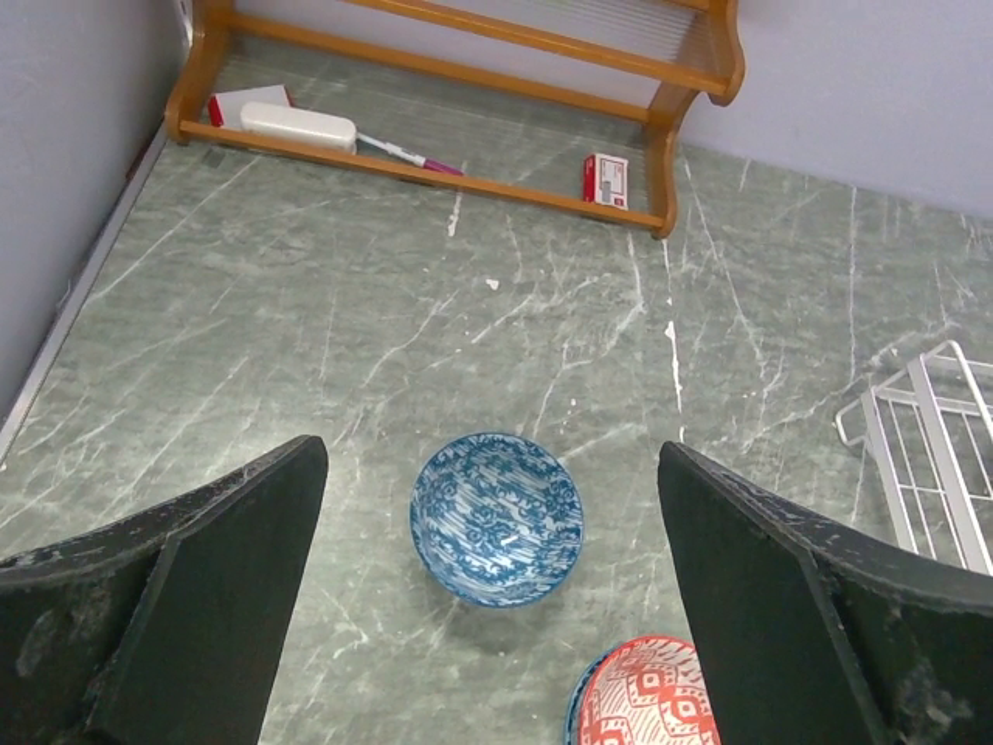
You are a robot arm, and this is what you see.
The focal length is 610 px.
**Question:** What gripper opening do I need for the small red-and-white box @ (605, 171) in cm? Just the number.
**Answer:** 4.6

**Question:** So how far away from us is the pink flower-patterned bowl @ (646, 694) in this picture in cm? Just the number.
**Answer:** 39.7

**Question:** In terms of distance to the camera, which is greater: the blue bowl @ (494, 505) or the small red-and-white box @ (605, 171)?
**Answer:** small red-and-white box

